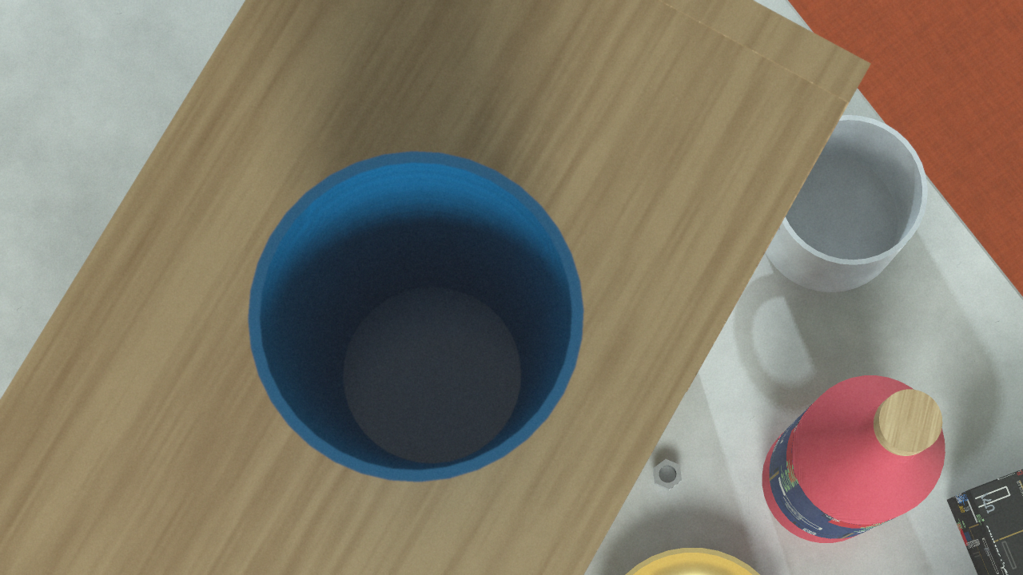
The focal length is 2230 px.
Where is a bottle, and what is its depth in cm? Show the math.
Pixel: (854, 459)
Edge pixels: (805, 410), (906, 511)
Size in the image = √((906 − 805)² + (511 − 410)²) = 143 px
Physical size ≈ 7.4 cm
Depth = focal length × physical size ÷ size in the image = 2230 × 7.4 ÷ 143 = 115.4 cm
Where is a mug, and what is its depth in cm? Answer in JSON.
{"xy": [852, 208], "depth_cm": 137.5}
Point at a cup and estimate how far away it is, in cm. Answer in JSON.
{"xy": [415, 316], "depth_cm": 67.7}
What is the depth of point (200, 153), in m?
0.690
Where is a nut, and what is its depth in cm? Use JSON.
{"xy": [676, 470], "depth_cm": 134.2}
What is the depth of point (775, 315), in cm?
136.7
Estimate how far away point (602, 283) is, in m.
0.683
